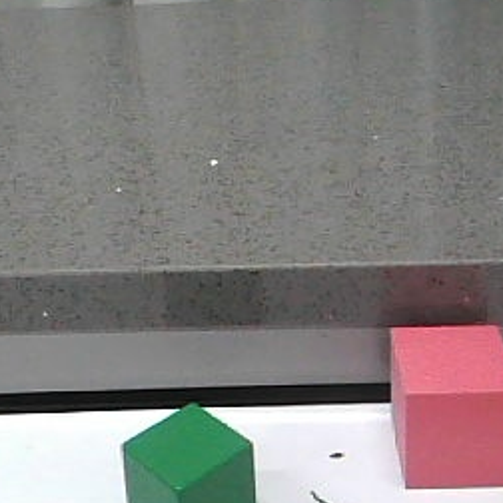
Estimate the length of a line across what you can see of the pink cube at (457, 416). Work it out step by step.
Actual size ≈ 8.3 cm
Endpoints: (457, 326), (457, 486)
Size in pixels = 486 - 326 = 160 px
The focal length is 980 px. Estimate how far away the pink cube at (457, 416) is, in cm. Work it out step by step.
Depth = focal length · actual size / size in pixels = 980 · 8.3 / 160 = 50.8 cm
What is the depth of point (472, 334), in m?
0.546
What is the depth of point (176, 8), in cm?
115.4
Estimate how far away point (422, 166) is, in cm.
68.4
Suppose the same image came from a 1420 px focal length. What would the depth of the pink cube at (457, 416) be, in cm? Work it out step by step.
Depth = focal length · actual size / size in pixels = 1420 · 8.3 / 160 = 73.7 cm
